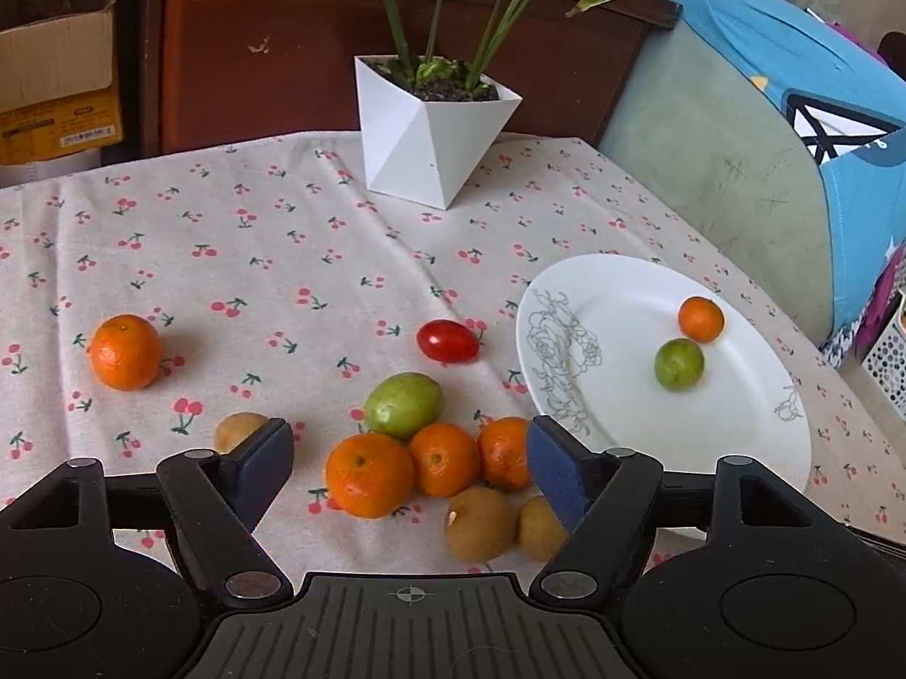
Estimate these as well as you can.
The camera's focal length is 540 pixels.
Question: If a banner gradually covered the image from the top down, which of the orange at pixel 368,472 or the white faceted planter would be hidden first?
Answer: The white faceted planter

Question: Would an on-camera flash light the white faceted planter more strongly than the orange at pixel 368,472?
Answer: No

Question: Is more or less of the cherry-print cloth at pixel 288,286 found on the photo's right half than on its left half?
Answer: Less

